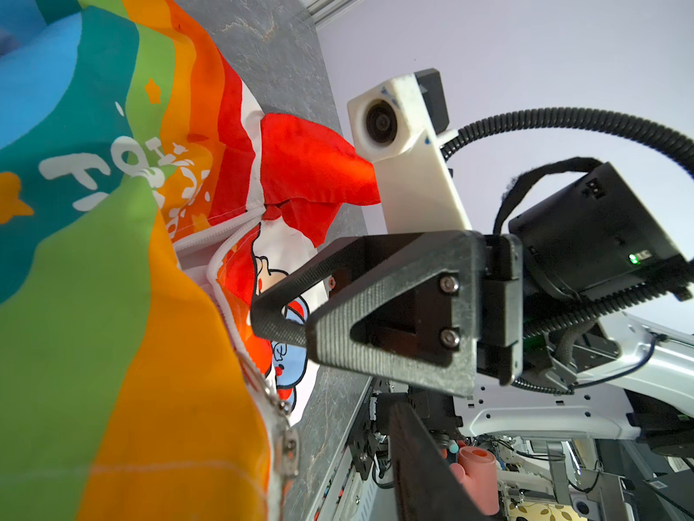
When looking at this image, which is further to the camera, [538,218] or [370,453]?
[370,453]

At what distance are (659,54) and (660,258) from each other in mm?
676

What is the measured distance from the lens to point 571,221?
0.559 ft

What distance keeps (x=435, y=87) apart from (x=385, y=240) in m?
0.075

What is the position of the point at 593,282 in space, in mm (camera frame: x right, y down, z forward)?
(133, 11, 169)

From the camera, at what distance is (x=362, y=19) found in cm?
68.1

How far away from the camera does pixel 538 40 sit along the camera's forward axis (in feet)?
1.983

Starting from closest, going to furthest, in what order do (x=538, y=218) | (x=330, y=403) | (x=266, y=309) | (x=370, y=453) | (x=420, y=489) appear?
(x=420, y=489) → (x=266, y=309) → (x=538, y=218) → (x=330, y=403) → (x=370, y=453)

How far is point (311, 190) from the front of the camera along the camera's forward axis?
0.376m

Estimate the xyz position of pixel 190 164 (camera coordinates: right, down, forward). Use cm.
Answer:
(-11.6, -6.6, 20.7)

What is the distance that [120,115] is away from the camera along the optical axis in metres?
0.156

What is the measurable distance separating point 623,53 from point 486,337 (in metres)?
0.736

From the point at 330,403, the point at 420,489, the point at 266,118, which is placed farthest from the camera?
the point at 330,403

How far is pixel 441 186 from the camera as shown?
0.143 m

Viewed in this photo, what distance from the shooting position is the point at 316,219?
16.33 inches

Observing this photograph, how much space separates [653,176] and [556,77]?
254 mm

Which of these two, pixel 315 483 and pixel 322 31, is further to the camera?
pixel 322 31

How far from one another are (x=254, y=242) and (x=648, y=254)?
26.9 centimetres

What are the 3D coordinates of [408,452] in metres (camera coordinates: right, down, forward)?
(0.015, 0.045, 0.076)

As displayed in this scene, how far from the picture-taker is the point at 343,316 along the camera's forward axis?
0.326ft

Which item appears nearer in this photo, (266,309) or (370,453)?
(266,309)

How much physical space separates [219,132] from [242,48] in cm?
17.5

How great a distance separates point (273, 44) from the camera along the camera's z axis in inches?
17.67
